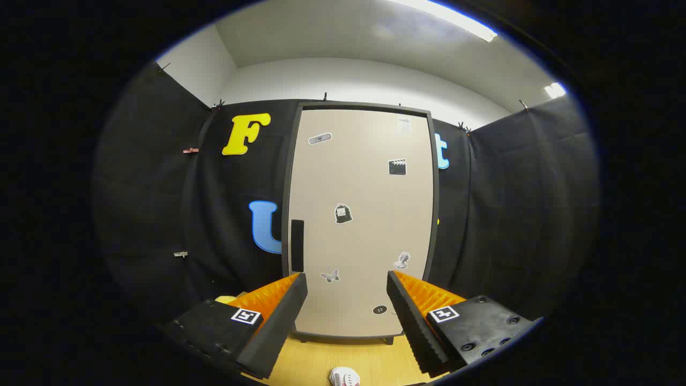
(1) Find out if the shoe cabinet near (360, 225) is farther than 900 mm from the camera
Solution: no
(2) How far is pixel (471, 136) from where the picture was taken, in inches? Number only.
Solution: 34.7
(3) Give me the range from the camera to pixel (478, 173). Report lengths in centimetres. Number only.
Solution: 84.3
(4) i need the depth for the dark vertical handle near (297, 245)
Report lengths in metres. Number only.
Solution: 0.397
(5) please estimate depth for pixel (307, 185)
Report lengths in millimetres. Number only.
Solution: 406
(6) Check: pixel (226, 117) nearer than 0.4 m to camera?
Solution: no
